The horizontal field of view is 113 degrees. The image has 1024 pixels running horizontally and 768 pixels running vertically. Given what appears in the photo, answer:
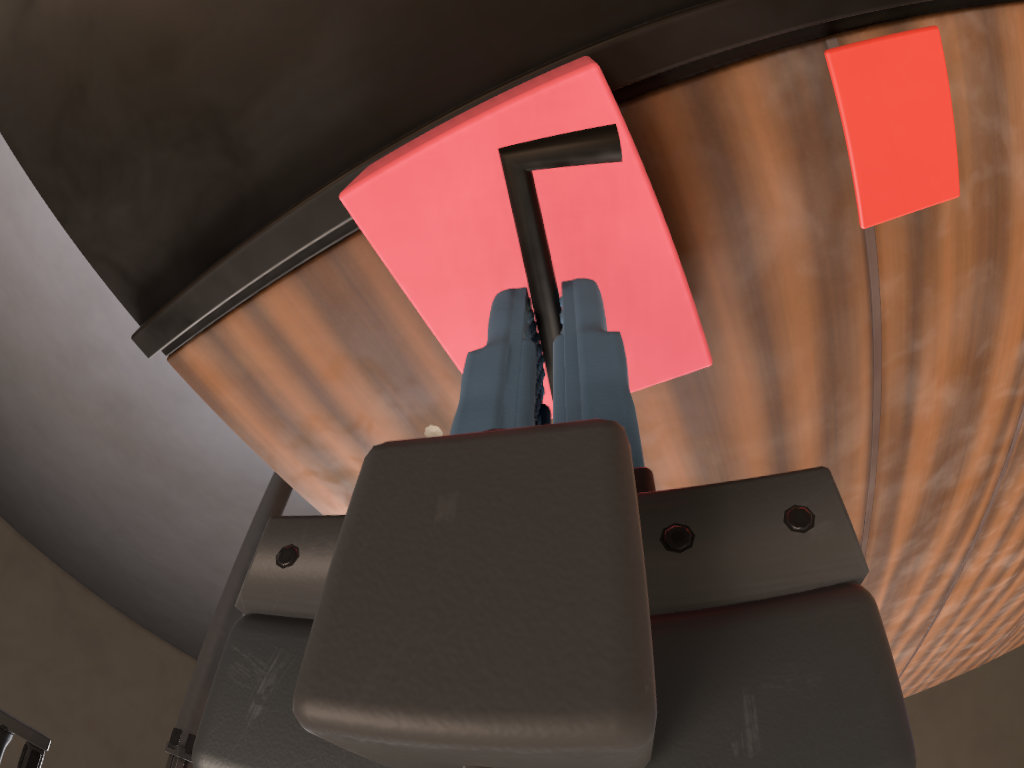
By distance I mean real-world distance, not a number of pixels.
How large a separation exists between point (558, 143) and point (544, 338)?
0.187ft

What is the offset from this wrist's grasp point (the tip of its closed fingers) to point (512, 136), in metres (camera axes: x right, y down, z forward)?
(-0.012, -0.060, -0.004)

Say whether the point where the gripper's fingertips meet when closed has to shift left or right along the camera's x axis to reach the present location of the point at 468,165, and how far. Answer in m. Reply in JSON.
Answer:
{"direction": "left", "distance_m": 0.027}

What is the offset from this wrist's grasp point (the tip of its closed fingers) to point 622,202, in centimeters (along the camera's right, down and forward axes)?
(2.5, -4.3, 0.8)

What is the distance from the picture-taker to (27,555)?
2603 millimetres

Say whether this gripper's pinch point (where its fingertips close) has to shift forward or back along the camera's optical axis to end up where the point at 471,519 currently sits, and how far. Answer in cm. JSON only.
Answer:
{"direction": "back", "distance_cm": 10.8}

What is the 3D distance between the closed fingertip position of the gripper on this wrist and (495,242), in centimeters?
4.2

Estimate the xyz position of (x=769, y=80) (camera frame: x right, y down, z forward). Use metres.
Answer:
(0.104, -0.123, 0.166)

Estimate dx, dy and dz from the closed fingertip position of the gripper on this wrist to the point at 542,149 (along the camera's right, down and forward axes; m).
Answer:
(-0.005, -0.037, -0.042)

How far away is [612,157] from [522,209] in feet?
0.085

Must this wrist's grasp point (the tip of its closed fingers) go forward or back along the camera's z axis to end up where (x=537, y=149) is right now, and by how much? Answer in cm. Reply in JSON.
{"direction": "back", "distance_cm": 4.2}

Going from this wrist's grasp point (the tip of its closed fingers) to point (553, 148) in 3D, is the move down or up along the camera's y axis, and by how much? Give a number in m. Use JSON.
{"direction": "up", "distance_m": 0.037}

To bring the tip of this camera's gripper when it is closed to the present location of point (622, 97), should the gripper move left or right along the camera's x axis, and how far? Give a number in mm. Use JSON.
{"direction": "right", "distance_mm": 32}

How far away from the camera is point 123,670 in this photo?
2.988m

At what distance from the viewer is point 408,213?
0.172m

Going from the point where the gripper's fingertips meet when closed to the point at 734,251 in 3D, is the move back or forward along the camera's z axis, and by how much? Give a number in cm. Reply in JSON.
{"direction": "forward", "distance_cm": 6.2}

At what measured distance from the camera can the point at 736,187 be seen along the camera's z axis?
199 millimetres

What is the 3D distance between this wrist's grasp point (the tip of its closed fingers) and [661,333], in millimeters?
62

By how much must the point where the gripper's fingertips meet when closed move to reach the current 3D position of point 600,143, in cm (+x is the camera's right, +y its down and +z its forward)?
(0.9, -3.8, -4.5)
